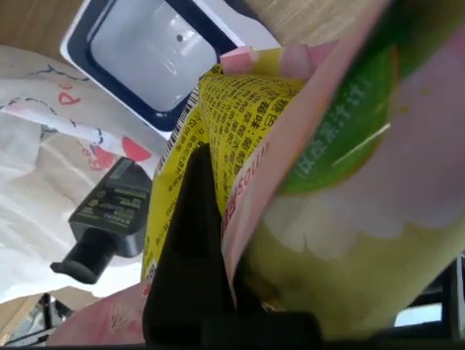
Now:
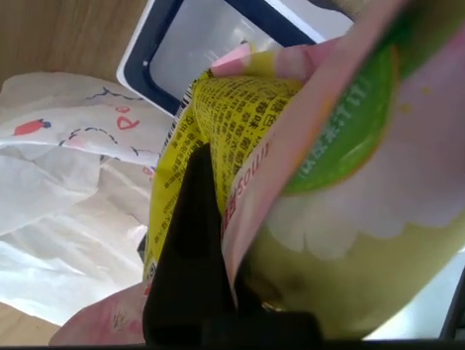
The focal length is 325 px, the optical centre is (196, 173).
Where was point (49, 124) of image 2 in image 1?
out of view
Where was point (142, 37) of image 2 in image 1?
[87, 16]
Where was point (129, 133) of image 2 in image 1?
[69, 108]
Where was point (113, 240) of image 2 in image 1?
[47, 221]
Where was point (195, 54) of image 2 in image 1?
[133, 38]
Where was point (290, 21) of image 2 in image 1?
[212, 19]
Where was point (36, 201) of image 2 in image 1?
out of view
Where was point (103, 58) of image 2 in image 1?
[51, 36]
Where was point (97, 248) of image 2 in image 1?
[29, 227]
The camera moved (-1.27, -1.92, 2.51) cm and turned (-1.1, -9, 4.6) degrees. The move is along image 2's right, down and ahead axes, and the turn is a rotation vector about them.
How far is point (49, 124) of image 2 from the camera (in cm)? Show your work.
In image 1: out of view, so can't triangulate
Estimated depth ≈ 23.4 cm
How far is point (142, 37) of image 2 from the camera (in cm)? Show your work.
In image 1: (87, 16)
Lens distortion: small
Corrected for the turn = (87, 16) rotated by (1.1, 9, -4.6) degrees = (129, 22)
Shift in y = 22 - 37 = -15 px
Pixels from centre = 22 - 173 = -151 px
Depth = (focal length · move down - pixels from centre · move ahead) / shift = (325 · (-1.92) - (-151) · 2.51) / (-15) = (-624 - (-379.01)) / (-15) = -244.99 / (-15) = 16.3 cm
